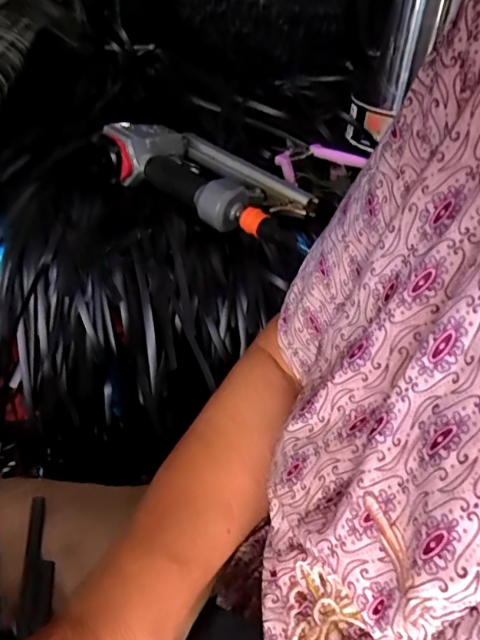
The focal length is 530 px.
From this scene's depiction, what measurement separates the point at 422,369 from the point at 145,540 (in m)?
0.167

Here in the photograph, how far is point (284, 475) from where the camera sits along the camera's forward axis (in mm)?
265

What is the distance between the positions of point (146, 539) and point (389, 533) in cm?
13.3

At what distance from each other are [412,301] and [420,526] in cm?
8.6

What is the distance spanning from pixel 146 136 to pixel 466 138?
496 millimetres

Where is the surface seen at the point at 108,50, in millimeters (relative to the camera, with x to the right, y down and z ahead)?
(-220, -452, 903)

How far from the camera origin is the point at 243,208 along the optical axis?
581 mm

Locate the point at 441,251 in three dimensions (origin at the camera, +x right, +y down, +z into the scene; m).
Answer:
(0.077, -0.026, 0.203)

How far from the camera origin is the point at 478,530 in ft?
0.517

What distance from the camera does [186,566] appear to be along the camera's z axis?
0.866 feet

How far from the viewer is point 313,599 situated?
238 mm

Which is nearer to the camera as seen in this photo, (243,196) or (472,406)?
(472,406)

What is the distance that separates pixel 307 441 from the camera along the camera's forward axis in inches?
10.22

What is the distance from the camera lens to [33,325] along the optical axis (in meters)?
0.578

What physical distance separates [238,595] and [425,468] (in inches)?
8.10

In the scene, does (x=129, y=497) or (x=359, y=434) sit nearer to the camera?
(x=359, y=434)

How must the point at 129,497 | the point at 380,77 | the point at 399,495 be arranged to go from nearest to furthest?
the point at 399,495, the point at 129,497, the point at 380,77

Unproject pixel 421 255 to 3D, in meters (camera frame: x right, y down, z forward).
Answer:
(0.076, -0.027, 0.222)

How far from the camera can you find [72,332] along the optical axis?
577mm

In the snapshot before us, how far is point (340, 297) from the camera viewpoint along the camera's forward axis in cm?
28.8

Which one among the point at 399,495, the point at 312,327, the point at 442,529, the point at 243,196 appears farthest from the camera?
the point at 243,196

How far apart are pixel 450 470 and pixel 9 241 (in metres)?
0.527

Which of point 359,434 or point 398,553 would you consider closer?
point 398,553
